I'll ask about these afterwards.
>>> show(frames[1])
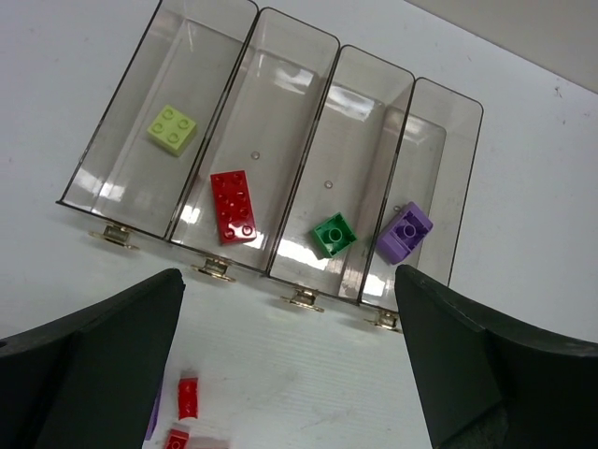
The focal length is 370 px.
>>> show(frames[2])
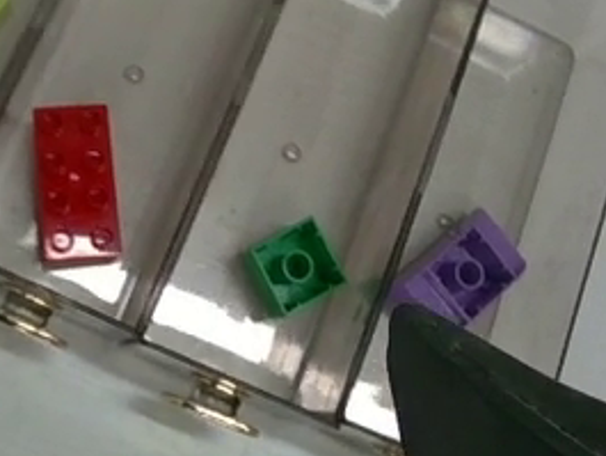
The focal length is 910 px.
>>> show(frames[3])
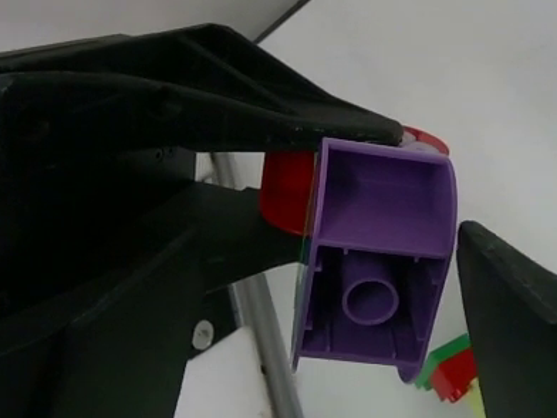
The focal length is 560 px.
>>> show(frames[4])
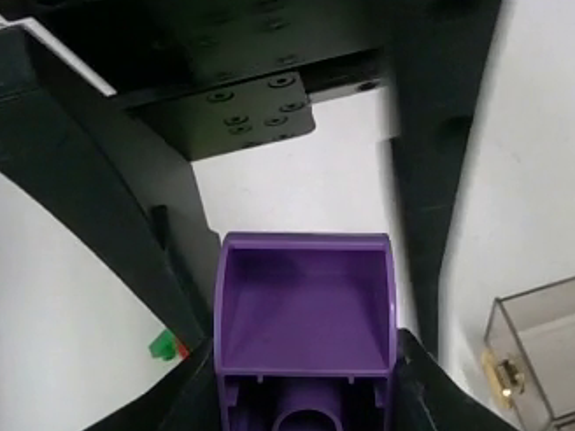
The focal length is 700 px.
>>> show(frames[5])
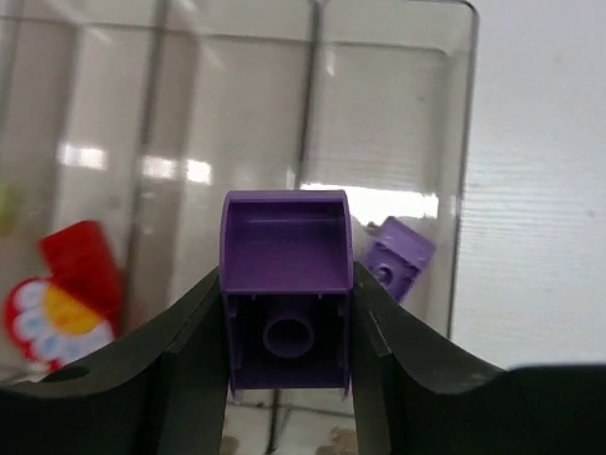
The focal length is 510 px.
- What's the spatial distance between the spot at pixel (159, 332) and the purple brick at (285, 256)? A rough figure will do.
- 44 millimeters
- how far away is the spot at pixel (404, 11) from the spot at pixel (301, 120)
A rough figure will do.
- 87 millimeters
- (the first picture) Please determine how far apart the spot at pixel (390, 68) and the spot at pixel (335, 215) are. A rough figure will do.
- 148 millimeters
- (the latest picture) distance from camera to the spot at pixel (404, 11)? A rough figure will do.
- 248 millimeters
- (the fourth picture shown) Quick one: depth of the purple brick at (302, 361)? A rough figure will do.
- 123 millimeters
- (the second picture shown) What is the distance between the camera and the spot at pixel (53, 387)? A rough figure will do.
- 360 millimeters
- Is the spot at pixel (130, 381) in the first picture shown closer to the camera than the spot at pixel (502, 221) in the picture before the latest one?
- yes
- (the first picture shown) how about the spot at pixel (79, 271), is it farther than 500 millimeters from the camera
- no
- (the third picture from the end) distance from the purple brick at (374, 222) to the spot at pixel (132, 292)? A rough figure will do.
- 57 millimeters
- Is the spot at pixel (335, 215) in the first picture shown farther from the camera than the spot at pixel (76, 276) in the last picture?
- yes
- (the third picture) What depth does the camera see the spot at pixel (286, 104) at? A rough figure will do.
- 181 millimeters
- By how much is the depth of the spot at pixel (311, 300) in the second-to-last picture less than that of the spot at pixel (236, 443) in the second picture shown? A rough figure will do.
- 250 millimeters
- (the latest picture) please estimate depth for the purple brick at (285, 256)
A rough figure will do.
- 130 millimeters
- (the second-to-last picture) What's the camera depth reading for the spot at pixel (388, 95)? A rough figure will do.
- 132 millimeters
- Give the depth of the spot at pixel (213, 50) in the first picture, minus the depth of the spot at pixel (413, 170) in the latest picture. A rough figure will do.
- 74 millimeters
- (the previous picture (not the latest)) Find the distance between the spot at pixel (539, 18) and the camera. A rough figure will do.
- 615 millimeters
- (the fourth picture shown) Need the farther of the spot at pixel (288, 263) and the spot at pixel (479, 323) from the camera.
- the spot at pixel (479, 323)
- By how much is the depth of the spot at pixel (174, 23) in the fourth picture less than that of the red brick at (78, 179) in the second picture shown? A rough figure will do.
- 221 millimeters
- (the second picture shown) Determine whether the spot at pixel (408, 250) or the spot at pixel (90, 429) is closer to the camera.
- the spot at pixel (90, 429)
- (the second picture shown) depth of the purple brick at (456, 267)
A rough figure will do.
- 404 millimeters
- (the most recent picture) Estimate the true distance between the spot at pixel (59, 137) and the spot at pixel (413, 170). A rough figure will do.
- 218 millimeters
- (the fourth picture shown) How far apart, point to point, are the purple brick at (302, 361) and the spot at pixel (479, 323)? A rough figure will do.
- 371 millimeters
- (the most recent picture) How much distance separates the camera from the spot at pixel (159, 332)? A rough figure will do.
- 95 millimeters
